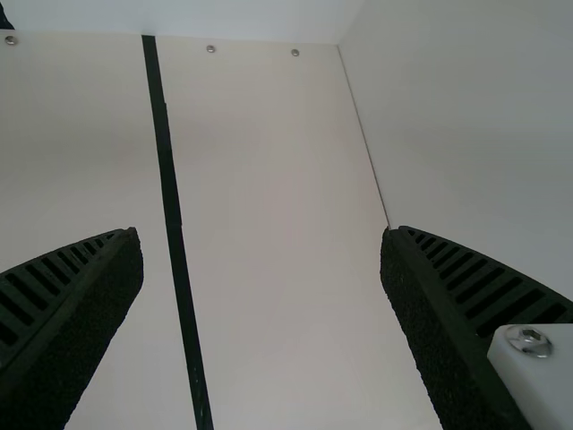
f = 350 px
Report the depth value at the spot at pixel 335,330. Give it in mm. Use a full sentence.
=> The range from the camera to the spot at pixel 335,330 is 463 mm.
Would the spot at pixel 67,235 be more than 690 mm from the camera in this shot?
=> no
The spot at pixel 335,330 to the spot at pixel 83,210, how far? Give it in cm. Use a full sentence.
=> The 3D distance between the spot at pixel 335,330 and the spot at pixel 83,210 comes to 34.7 cm.
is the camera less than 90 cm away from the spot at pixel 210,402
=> yes
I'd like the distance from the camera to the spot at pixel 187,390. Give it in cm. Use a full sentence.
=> The camera is separated from the spot at pixel 187,390 by 39.1 cm.
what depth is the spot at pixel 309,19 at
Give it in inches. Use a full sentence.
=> The distance from the camera to the spot at pixel 309,19 is 21.7 in.
